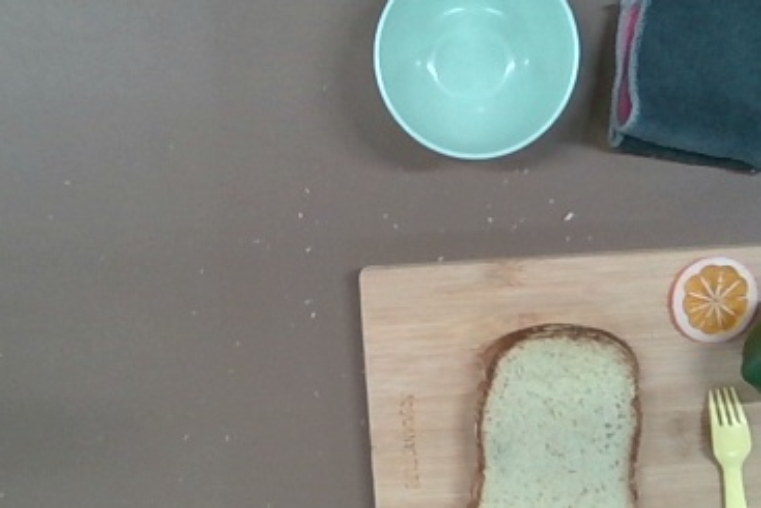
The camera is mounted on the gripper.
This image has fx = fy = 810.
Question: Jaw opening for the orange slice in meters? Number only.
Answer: 0.057

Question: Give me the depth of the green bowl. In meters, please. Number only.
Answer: 0.499

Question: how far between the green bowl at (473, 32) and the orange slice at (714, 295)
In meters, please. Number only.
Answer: 0.232

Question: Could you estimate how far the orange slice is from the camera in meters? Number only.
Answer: 0.526

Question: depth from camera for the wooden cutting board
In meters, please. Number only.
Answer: 0.536

